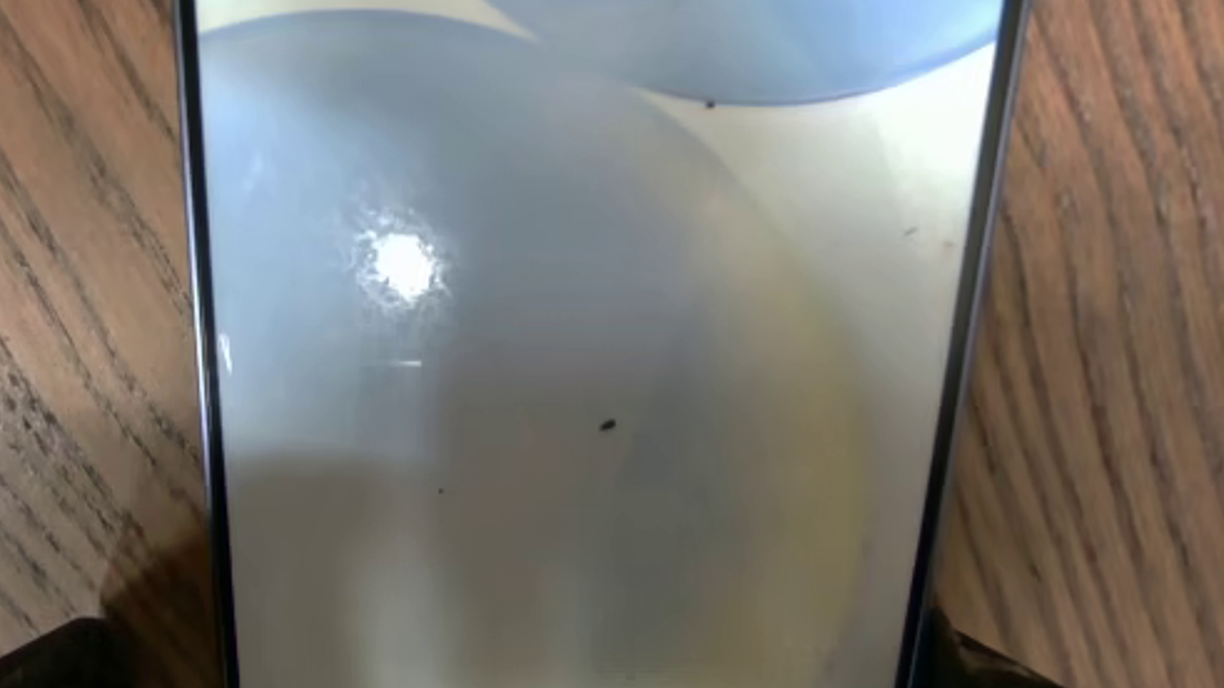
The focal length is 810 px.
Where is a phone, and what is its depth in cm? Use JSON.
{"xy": [594, 155], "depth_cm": 7.5}
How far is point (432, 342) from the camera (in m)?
0.08
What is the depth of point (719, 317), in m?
0.08
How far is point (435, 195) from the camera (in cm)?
7.6
